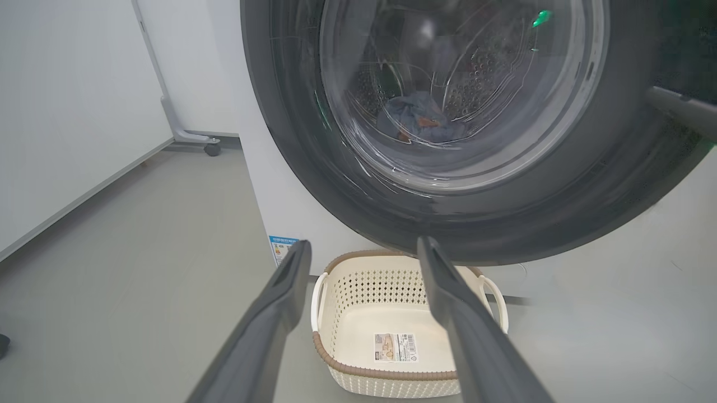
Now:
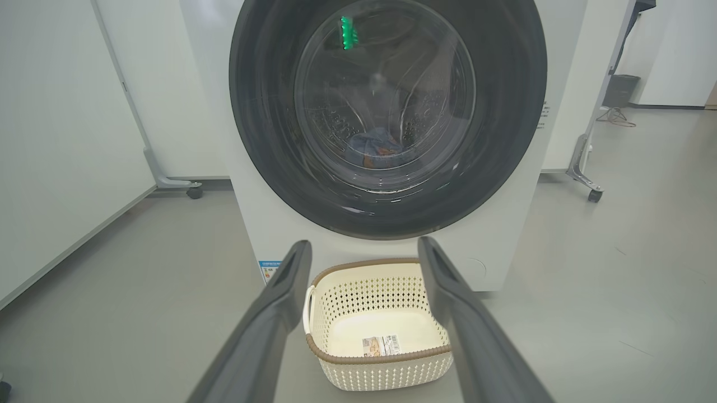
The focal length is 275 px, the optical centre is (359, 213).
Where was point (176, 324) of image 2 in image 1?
[177, 293]
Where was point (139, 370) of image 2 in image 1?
[134, 339]
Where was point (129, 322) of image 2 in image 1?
[128, 285]
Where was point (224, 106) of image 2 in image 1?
[232, 48]
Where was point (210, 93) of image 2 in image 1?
[216, 29]
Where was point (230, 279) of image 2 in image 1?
[238, 248]
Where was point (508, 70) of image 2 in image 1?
[612, 25]
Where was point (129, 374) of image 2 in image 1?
[123, 341]
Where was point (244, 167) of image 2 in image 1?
[255, 127]
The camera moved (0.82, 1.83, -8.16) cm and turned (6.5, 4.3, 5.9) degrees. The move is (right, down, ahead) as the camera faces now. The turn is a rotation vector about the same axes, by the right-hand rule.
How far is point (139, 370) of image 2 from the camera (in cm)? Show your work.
Match in image 1: (134, 339)
Lens distortion: too large to triangulate
Depth by eye ≈ 47.1 cm
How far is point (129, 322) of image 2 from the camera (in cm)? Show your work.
Match in image 1: (128, 285)
Lens distortion: too large to triangulate
Depth by eye ≈ 54.0 cm
